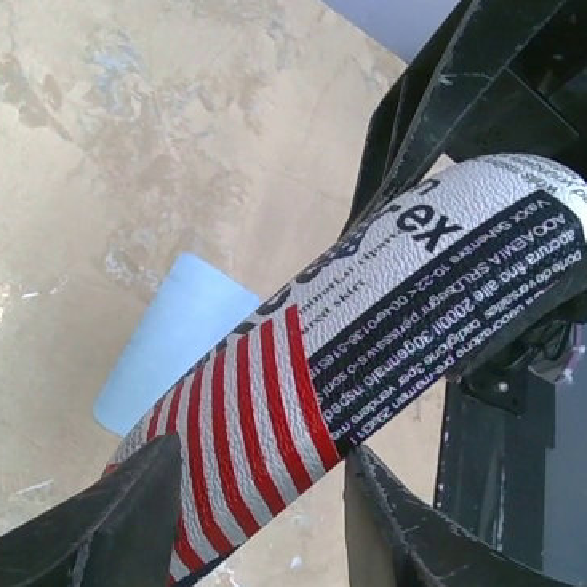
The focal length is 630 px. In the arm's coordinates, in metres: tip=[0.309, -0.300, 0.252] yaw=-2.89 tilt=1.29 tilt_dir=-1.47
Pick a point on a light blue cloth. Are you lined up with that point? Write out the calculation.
Light blue cloth: pixel (200, 304)
Going straight down, the gripper lands at: (260, 453)
Gap right in the picture ≈ 0.061 m, after correcting for the viewing angle (in raw pixels, the point is left of the landing spot)
Gap up in the picture ≈ 0.165 m
Picture right, in the arm's axes = (cos(yaw), sin(yaw)) = (cos(-2.89), sin(-2.89)) = (-0.969, -0.249)
Picture up, in the arm's axes = (-sin(yaw), cos(yaw)) = (0.249, -0.969)
Move = gap right * picture right + gap up * picture up = 0.061 * (-0.969, -0.249) + 0.165 * (0.249, -0.969) = (-0.018, -0.175) m
Target = tip + move = (0.309, -0.300) + (-0.018, -0.175) = (0.291, -0.475) m
Distance to move = sqrt((-0.018)^2 + (-0.175)^2) = 0.176 m
Lined up (within 0.02 m)? 0.176 >= 0.02, so no
